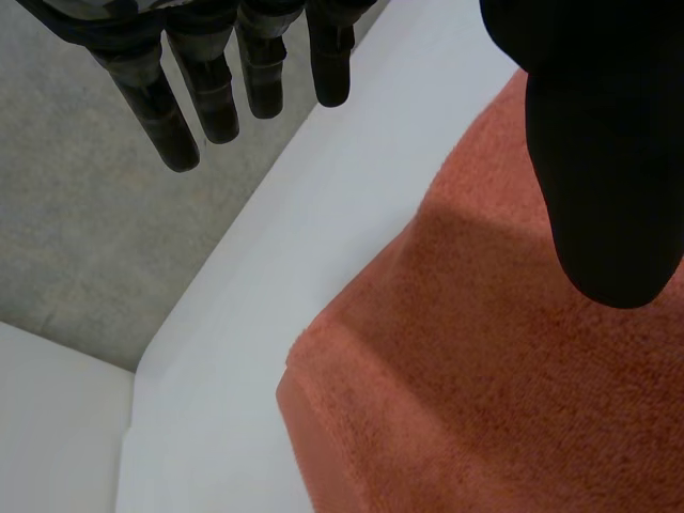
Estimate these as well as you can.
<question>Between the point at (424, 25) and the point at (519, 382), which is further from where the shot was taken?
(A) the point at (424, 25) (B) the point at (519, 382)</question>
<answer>(A) the point at (424, 25)</answer>
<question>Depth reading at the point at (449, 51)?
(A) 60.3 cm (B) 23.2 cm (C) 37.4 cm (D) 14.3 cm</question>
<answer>(C) 37.4 cm</answer>
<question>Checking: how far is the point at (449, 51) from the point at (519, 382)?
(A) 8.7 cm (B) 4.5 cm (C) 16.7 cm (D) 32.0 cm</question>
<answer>(D) 32.0 cm</answer>
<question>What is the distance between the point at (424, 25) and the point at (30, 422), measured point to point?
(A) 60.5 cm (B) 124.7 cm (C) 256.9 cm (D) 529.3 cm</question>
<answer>(A) 60.5 cm</answer>
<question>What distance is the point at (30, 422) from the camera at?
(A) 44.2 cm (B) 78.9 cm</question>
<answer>(A) 44.2 cm</answer>
